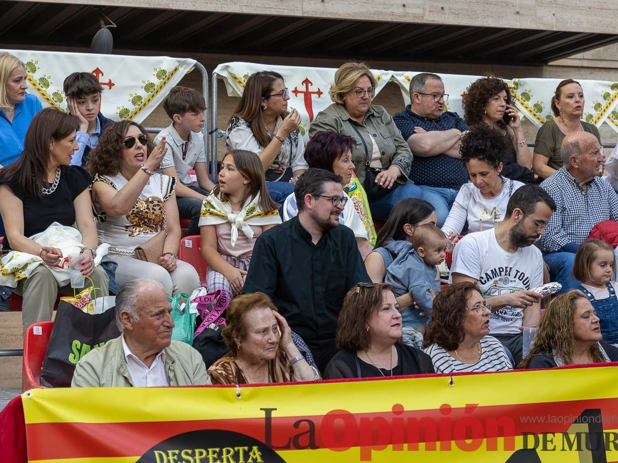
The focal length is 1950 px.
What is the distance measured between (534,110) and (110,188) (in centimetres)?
735

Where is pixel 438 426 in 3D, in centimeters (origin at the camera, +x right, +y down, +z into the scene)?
(57, 86, 863)

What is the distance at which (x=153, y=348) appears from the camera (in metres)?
9.54

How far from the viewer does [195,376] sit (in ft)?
31.7

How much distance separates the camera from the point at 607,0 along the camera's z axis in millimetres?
22119

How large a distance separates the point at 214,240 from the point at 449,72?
11487 millimetres

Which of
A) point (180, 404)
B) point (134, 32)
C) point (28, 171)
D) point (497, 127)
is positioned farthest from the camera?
point (134, 32)

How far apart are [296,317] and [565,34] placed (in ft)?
40.1

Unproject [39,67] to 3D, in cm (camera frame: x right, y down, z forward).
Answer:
(-218, -133, 1578)

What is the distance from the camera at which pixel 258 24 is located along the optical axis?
2077 centimetres

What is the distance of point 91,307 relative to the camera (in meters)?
11.0

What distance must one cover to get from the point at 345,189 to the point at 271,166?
1.32 meters

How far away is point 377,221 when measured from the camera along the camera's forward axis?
1637cm

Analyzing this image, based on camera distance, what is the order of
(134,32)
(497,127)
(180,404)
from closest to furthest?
(180,404) < (497,127) < (134,32)

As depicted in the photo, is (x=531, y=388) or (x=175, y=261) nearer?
(x=531, y=388)

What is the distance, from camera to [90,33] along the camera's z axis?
20.7m

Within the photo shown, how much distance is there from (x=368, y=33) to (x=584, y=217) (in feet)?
23.3

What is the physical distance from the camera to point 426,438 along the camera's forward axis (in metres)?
8.58

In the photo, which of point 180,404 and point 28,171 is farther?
point 28,171

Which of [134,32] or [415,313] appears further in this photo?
[134,32]

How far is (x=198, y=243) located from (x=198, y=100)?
1.63 meters

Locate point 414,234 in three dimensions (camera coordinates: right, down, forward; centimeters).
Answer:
(69, 2, 1270)

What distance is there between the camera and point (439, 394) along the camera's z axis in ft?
28.5
